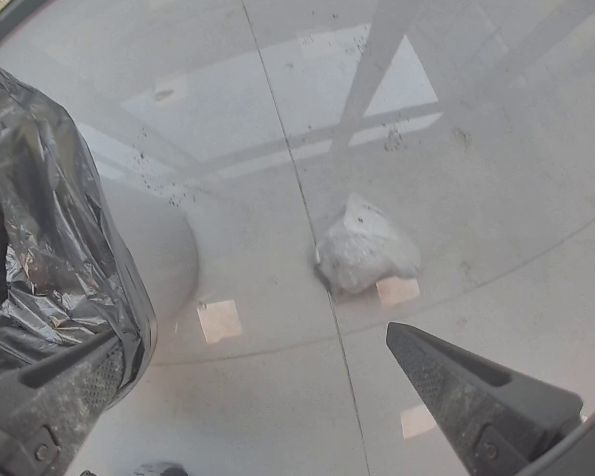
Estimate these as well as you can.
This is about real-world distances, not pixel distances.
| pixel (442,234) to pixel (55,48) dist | 0.81 metres |
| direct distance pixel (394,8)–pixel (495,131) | 0.26 metres |
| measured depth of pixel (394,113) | 0.32 metres |
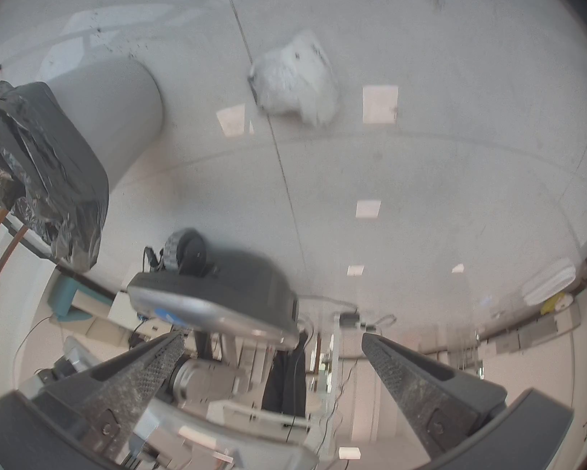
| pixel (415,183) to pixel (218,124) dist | 0.39 metres |
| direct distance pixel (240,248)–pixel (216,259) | 0.10 metres |
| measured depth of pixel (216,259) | 0.58 metres |
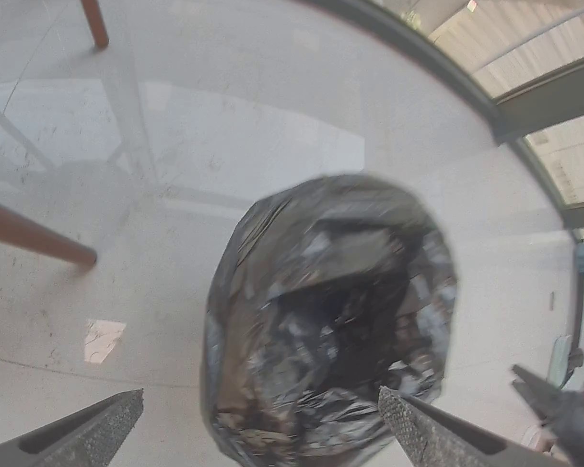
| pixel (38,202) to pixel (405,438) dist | 0.50 metres |
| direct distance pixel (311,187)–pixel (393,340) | 0.17 metres |
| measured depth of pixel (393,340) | 0.24 metres |
